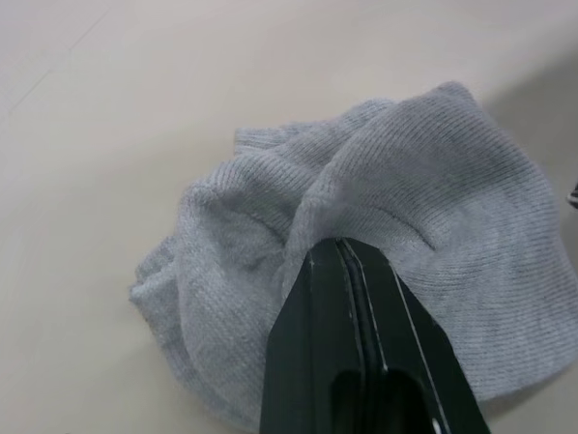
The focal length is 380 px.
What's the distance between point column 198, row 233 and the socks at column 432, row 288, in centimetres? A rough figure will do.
6 cm
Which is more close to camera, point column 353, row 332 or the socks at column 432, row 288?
point column 353, row 332
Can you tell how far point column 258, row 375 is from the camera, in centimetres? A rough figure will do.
8 cm
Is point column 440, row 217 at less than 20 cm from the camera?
yes
